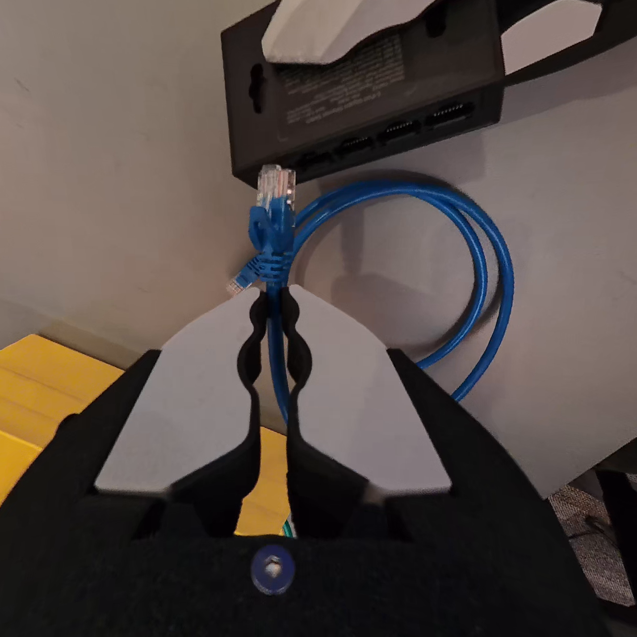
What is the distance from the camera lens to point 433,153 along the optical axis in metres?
0.201

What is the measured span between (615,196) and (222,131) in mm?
212

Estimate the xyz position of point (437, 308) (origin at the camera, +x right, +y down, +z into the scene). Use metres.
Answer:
(0.075, -0.007, 0.245)

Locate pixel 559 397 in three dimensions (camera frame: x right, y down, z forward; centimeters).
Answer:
(16.2, 5.4, 26.6)

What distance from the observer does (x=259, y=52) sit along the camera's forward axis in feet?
0.390

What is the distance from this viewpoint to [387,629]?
0.147 feet

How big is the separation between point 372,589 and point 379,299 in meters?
0.208

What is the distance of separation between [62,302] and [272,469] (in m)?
0.231

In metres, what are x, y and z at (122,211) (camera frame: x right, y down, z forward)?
(-0.140, -0.076, 0.241)

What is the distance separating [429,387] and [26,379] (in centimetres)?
32.0

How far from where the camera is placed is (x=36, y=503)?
55mm

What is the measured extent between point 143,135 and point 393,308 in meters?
0.195

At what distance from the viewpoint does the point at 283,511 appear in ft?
0.865

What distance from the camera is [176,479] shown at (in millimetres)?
61

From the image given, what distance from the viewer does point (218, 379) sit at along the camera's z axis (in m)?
0.083

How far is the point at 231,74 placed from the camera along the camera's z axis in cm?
12.3

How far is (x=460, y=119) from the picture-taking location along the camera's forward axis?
0.365ft
